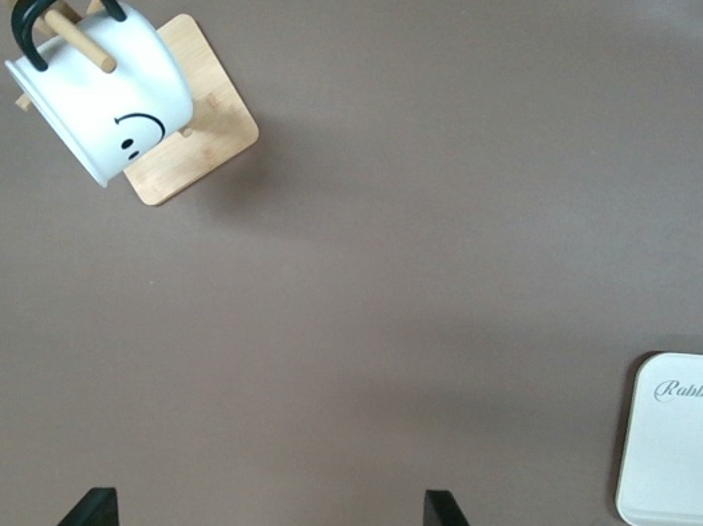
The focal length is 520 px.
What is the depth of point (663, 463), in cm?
62.2
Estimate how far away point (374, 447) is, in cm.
64.4
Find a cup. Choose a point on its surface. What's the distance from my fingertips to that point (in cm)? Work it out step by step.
Where the fingertips would meet: pixel (271, 517), depth ≈ 16.4 cm
Cup: pixel (114, 115), depth ≈ 31.8 cm
Ahead = object depth - fingertip depth = 31.8 - 16.4 = 15.4 cm
Right of the fingertips ≈ -10.7 cm
Down from the fingertips ≈ -18.9 cm
Straight-line distance = √(ahead² + right² + down²) = √(15.4² + (-10.7)² + (-18.9)²) = 26.6 cm
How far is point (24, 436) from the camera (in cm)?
66.6
